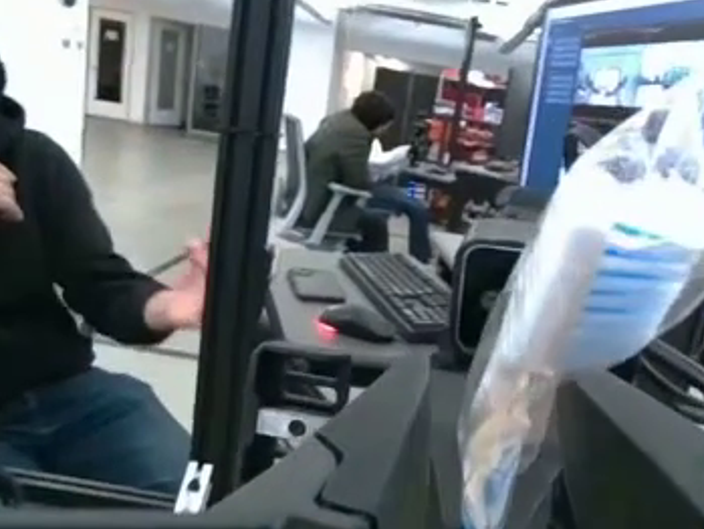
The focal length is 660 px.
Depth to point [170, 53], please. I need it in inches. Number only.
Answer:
206.5
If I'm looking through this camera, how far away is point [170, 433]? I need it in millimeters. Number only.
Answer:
1175
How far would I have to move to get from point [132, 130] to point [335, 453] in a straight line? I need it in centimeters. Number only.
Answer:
584.5
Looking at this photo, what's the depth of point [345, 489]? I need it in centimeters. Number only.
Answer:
6.3
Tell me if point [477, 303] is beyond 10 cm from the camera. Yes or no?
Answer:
yes
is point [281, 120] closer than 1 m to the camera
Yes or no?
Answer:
yes
